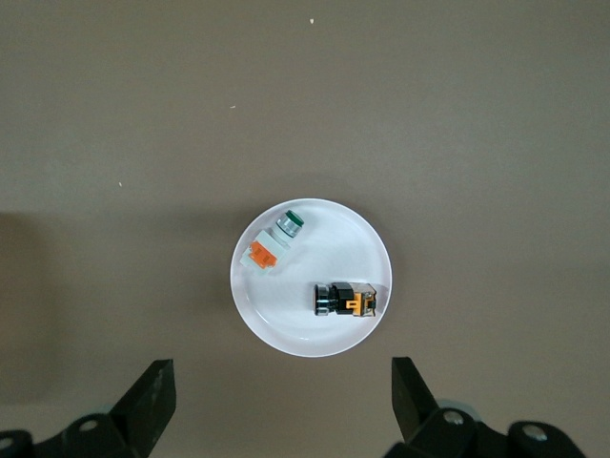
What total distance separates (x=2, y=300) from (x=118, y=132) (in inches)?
10.78

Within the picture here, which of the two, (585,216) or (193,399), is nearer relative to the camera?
(585,216)

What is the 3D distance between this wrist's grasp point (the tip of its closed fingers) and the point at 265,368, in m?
0.315

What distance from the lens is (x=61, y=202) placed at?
0.456m

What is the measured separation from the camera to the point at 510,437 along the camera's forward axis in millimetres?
97

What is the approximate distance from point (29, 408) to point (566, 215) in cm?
71.4

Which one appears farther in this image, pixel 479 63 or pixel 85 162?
pixel 85 162

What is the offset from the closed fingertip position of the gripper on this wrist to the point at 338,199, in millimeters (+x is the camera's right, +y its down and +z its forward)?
(47, -95, 261)

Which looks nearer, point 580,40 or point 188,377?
point 580,40

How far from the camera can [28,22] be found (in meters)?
0.435

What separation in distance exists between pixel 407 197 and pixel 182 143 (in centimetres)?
26.9

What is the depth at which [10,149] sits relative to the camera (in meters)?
0.455

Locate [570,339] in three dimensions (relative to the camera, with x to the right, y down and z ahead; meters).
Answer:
(0.301, 0.124, 0.417)

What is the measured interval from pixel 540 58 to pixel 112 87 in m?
0.482

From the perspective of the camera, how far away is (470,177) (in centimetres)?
40.9

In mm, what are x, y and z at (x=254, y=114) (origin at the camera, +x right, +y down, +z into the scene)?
(-60, -132, 423)

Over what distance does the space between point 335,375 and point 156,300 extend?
0.241 m

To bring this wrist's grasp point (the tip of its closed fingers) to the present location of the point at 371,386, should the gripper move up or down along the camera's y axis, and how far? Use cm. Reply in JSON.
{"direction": "down", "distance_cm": 13.0}

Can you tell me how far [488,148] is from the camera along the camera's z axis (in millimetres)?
403

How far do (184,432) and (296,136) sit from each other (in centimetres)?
40.1

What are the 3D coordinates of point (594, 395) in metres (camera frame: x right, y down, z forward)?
(0.331, 0.190, 0.422)

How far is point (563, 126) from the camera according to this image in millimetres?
394

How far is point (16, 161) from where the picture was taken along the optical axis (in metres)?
0.456

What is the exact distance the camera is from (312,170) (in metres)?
0.424

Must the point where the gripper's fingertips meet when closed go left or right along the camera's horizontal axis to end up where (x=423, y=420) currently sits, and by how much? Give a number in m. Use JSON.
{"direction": "right", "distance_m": 0.046}
